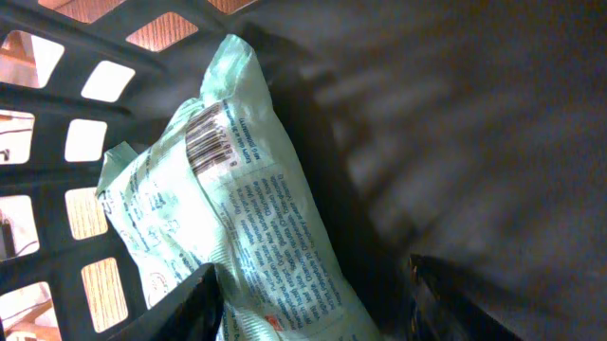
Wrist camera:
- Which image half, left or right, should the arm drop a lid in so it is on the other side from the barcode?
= right
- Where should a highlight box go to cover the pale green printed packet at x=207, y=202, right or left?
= left
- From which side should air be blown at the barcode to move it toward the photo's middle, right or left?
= left
